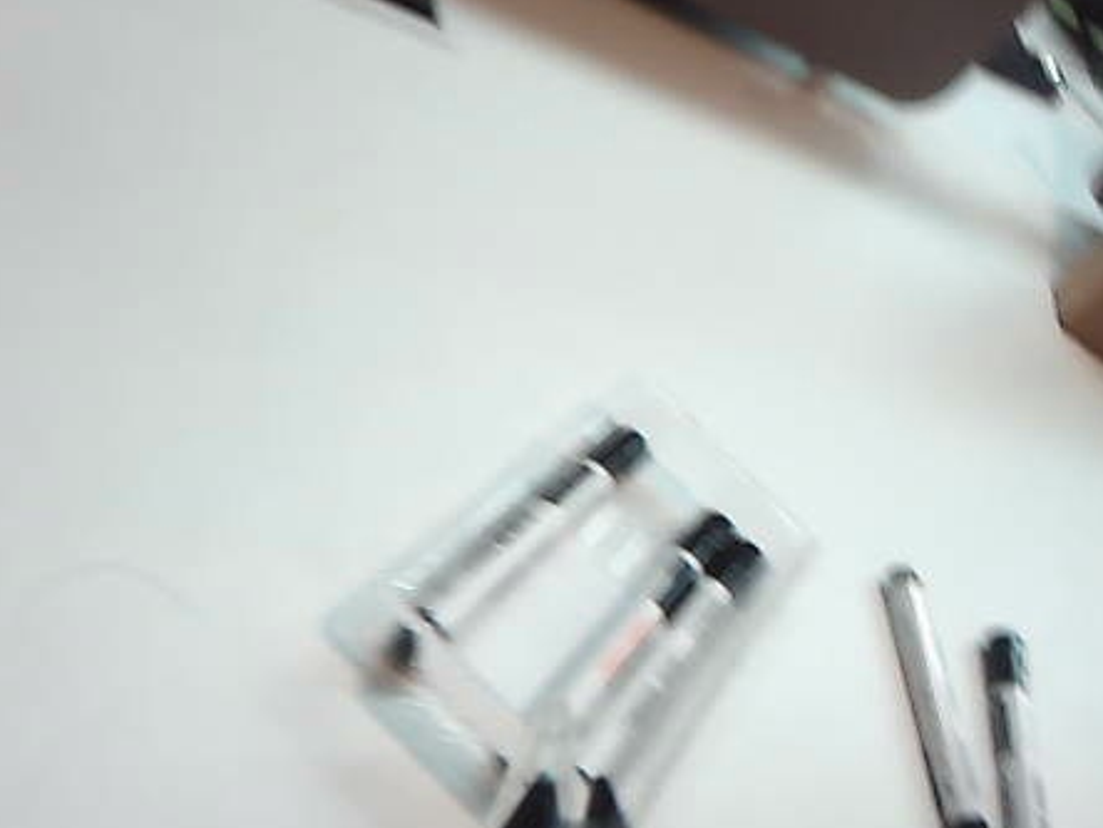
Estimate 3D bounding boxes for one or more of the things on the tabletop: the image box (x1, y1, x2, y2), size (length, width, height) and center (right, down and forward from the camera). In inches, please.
- clear plastic tray: [325, 385, 810, 818]; [8.0, 4.3, 0.7]; [1.0, 2.2, 15.9] in

